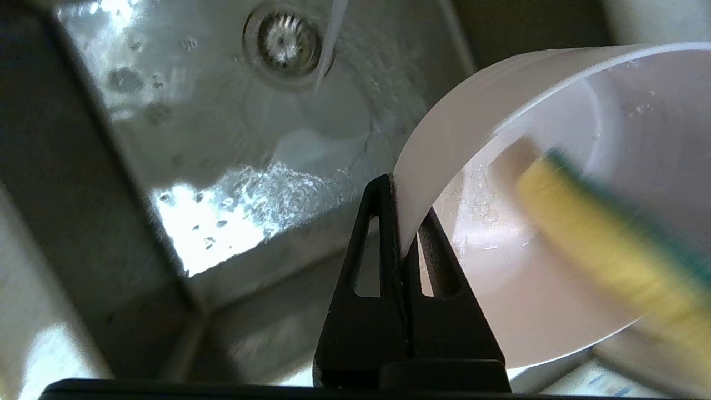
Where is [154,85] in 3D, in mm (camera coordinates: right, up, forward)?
(-240, 142, 426)

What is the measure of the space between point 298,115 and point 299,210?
12.6cm

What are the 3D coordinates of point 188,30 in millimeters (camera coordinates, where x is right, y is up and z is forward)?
(-202, 210, 433)

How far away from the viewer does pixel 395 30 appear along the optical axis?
506mm

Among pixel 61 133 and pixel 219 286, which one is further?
pixel 219 286

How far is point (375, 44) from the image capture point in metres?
0.500

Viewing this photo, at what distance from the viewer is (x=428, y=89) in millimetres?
519

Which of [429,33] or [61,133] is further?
[429,33]

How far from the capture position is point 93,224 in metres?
0.307

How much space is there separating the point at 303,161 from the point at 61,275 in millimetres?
289

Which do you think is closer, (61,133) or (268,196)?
(61,133)

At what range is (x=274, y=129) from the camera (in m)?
0.468

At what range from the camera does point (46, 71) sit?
1.105 feet

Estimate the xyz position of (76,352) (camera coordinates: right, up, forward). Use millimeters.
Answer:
(-186, -99, 237)

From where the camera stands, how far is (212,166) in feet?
1.470

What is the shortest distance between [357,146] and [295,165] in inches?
3.49

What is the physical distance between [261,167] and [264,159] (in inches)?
0.41

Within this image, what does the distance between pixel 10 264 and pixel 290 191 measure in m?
0.285

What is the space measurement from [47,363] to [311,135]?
34.6cm

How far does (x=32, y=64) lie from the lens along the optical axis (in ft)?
1.046

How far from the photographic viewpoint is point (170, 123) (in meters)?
0.434
